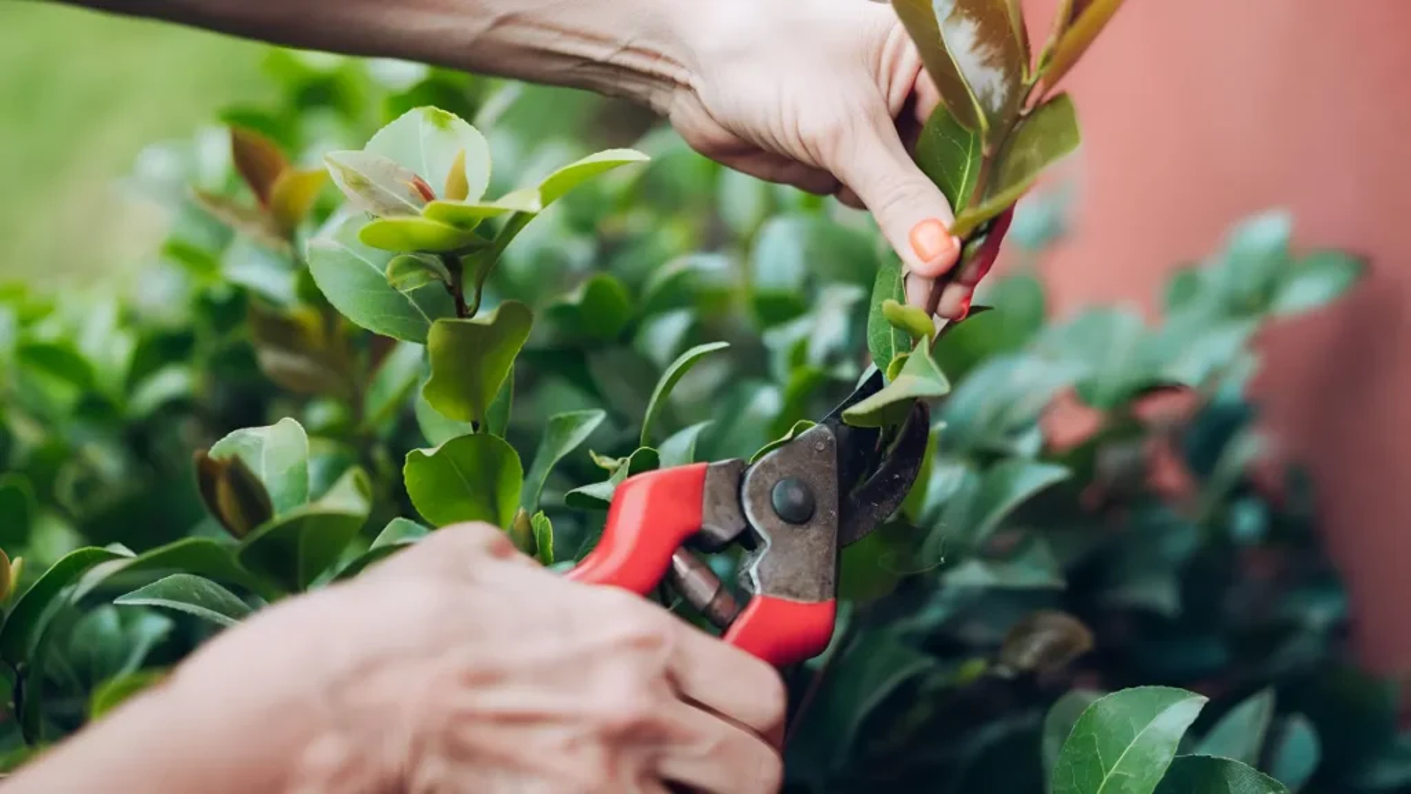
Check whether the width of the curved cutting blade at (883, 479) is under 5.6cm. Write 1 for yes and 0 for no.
1
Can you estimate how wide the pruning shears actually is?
5.9cm
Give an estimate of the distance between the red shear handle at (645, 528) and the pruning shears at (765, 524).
3.6cm
